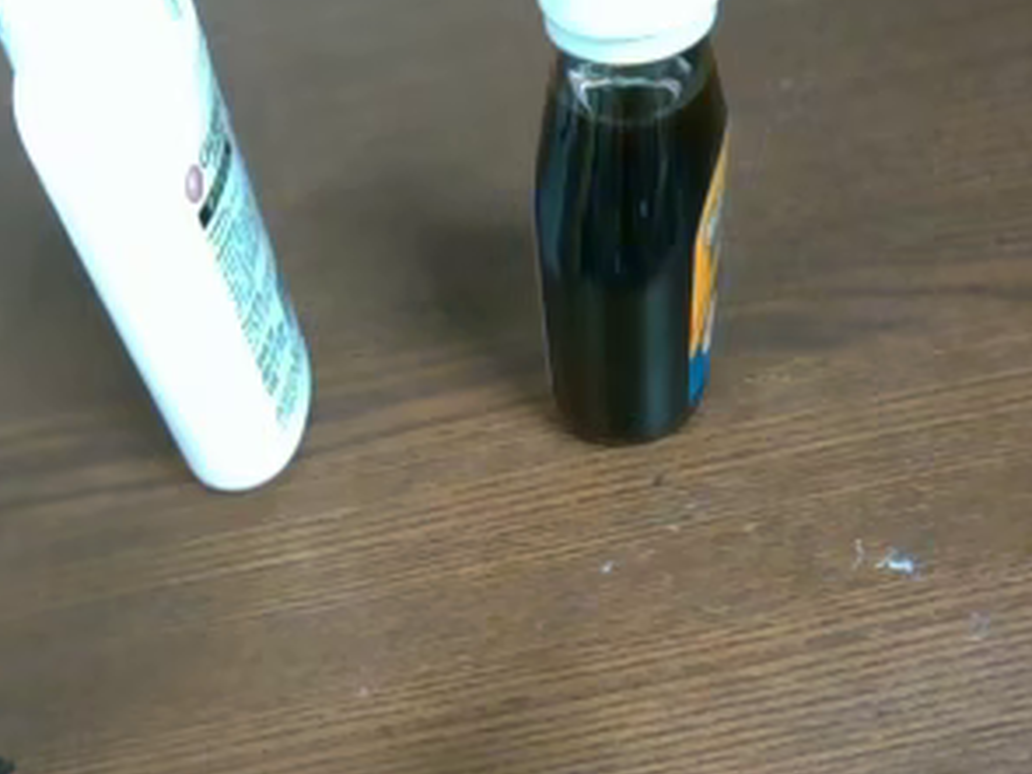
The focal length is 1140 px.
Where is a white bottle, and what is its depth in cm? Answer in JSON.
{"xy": [117, 99], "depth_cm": 18.2}
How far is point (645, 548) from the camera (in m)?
0.235
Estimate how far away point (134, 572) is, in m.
0.246
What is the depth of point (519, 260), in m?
0.289
